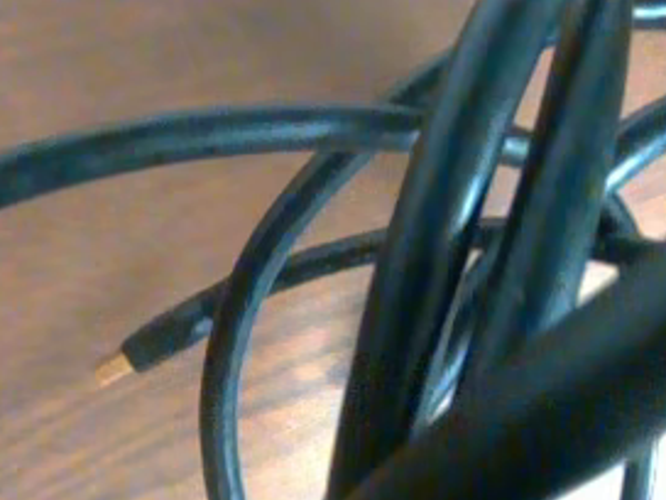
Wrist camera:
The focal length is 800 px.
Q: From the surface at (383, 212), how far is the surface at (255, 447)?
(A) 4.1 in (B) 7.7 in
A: (A) 4.1 in
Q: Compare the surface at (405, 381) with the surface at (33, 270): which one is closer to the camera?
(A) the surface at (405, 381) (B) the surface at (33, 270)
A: (A) the surface at (405, 381)
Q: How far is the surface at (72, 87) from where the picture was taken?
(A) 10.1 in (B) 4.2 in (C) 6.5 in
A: (A) 10.1 in
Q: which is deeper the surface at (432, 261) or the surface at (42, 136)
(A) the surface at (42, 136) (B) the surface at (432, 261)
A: (A) the surface at (42, 136)
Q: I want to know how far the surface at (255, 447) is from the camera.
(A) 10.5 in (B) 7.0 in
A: (A) 10.5 in
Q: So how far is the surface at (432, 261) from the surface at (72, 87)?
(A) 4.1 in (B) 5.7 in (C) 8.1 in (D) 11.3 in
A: (C) 8.1 in
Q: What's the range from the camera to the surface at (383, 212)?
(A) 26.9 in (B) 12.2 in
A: (B) 12.2 in
